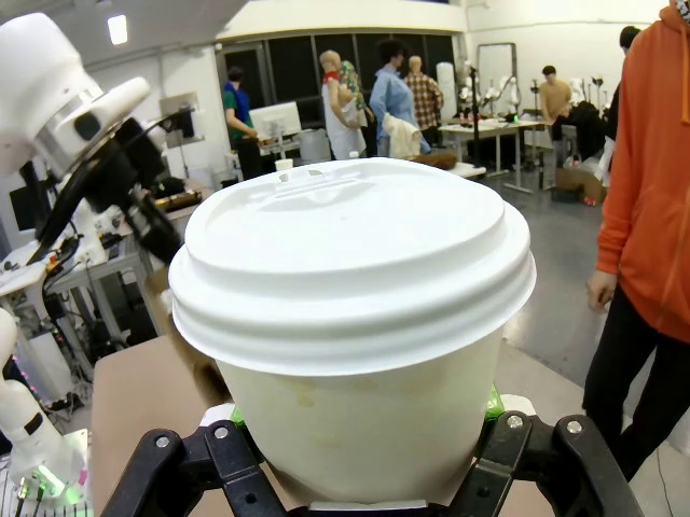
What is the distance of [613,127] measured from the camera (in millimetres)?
1762

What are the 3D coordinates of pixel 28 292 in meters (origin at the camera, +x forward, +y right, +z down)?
(1.741, -1.829, 0.151)

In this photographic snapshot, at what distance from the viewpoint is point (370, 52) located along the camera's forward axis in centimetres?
638.0

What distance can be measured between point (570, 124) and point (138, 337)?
4571 mm

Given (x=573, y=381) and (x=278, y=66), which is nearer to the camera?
(x=573, y=381)

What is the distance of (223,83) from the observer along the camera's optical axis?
564.4 cm

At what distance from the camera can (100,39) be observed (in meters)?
3.446

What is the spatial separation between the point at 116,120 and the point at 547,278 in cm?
289.9

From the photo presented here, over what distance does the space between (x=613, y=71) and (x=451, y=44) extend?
135.85 inches

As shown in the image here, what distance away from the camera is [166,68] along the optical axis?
5.141 meters

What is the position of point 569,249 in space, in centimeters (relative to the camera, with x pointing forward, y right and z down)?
(299.0, 192.1, -14.5)

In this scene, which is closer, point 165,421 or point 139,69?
point 165,421

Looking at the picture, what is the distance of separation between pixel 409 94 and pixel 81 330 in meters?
2.910

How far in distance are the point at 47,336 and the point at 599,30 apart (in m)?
7.325

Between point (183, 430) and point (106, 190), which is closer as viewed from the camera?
point (106, 190)

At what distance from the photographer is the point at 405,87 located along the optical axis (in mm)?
2773

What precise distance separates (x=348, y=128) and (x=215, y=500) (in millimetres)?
3083

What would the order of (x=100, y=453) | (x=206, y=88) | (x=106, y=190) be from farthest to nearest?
(x=206, y=88) > (x=100, y=453) > (x=106, y=190)

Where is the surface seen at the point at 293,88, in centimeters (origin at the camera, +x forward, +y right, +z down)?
(616.5, -86.9, -300.4)

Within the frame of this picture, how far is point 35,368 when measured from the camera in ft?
5.671

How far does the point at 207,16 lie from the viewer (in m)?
3.916

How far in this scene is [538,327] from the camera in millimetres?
2126

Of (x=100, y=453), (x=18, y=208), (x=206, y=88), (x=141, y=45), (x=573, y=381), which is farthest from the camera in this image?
(x=206, y=88)
